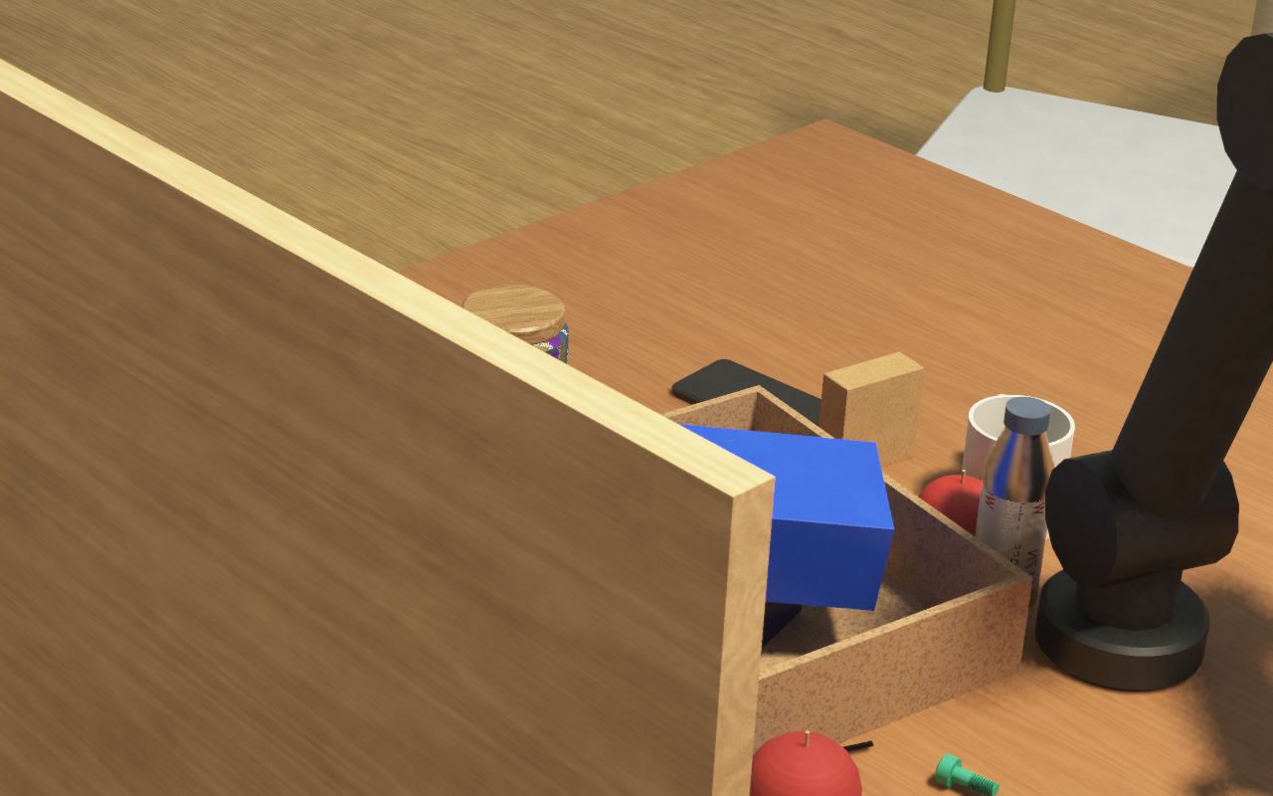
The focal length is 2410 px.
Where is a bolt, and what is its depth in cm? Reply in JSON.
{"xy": [962, 776], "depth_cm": 148.2}
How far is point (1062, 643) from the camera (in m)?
1.595
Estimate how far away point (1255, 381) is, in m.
1.459
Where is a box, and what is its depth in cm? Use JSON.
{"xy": [875, 404], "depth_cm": 179.9}
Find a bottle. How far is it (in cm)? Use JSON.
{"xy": [1017, 489], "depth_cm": 161.8}
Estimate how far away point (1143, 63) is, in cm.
451.2
